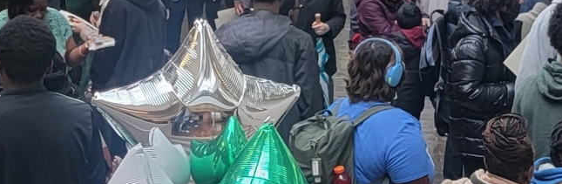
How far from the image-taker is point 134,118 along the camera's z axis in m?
3.53

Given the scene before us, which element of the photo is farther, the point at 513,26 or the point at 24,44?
the point at 513,26

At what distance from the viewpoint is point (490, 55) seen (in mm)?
5148

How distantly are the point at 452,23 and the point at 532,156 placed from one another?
2.51 meters

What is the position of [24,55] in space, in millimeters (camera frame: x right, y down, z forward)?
(-764, -109, 3240)

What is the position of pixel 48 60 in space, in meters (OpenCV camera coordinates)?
(-0.71, -0.10, 3.32)

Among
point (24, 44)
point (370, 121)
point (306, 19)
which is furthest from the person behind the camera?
point (306, 19)

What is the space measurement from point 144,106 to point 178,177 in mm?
354

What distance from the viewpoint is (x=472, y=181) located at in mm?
3280

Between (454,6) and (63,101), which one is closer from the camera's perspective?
(63,101)

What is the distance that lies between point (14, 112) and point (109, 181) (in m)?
0.47

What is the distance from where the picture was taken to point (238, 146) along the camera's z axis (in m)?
3.44

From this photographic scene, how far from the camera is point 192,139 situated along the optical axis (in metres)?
3.55

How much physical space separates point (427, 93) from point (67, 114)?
3599 millimetres

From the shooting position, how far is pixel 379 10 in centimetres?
676

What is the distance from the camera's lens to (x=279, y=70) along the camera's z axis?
16.2 ft

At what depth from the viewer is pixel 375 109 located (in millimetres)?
3901

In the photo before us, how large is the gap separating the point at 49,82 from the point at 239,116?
4.40 feet

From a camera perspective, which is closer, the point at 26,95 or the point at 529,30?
the point at 26,95

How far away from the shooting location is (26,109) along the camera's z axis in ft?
10.8

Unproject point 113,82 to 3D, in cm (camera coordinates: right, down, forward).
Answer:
(-89, -5, 578)

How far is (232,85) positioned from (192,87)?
0.16 meters

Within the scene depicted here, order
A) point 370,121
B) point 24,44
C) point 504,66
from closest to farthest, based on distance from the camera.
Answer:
point 24,44 → point 370,121 → point 504,66
